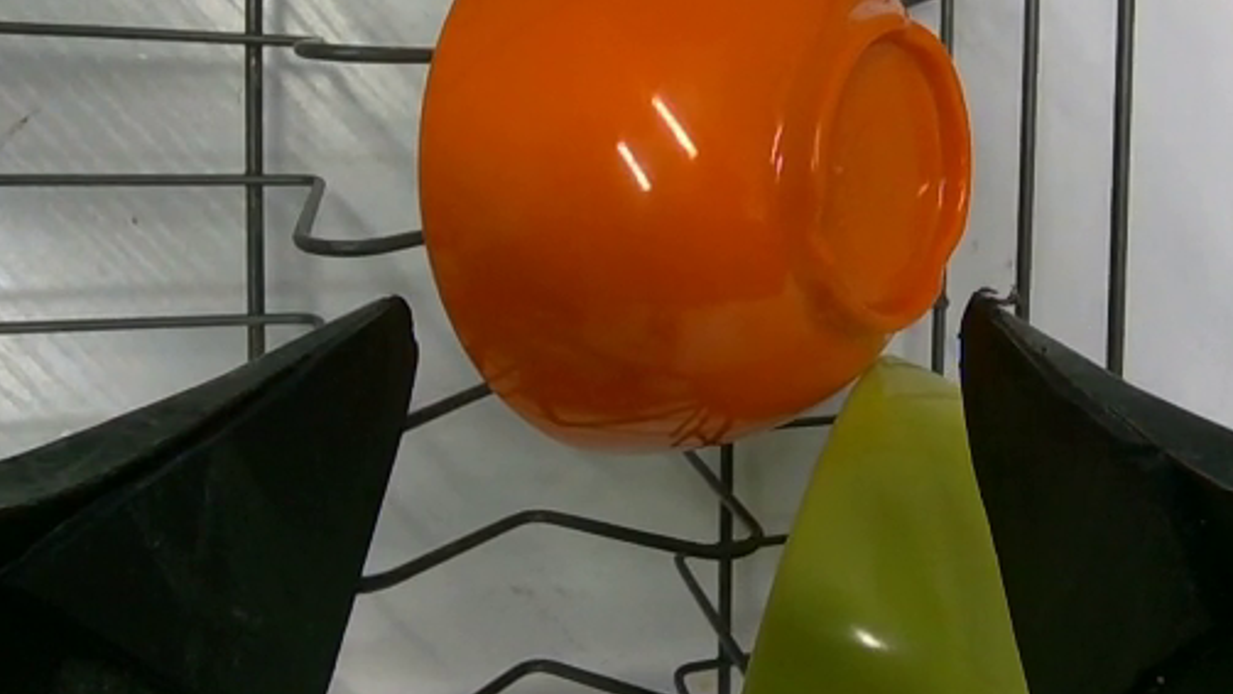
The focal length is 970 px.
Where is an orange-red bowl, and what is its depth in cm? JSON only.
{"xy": [675, 148], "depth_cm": 14.7}
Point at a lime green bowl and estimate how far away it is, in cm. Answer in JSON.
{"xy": [893, 629], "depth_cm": 15.1}
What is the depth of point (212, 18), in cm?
22.3
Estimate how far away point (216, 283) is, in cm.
22.6
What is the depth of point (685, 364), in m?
0.156
